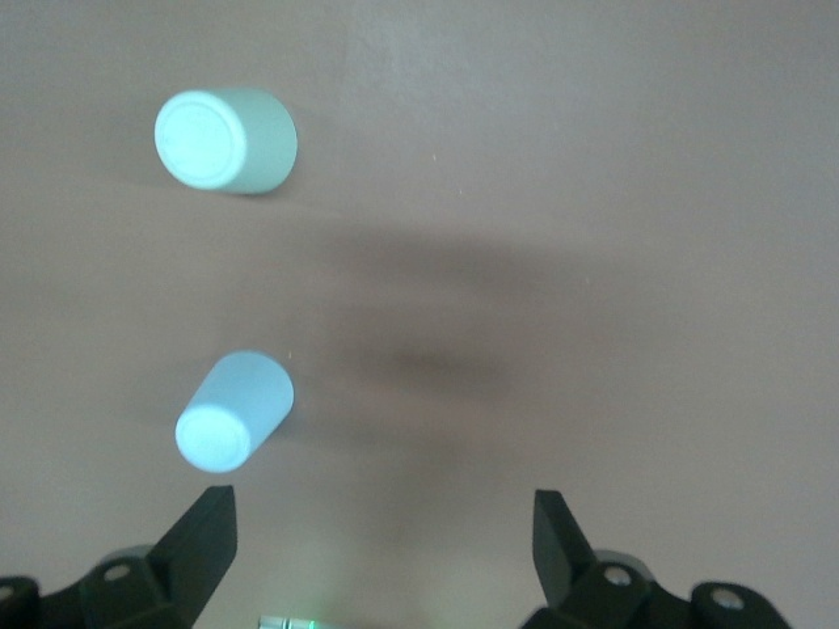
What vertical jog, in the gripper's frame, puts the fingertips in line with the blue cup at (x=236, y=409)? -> Shift 3.3 cm down.
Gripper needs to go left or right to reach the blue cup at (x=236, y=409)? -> My answer: left.
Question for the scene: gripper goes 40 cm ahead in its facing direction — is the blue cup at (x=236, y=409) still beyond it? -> No
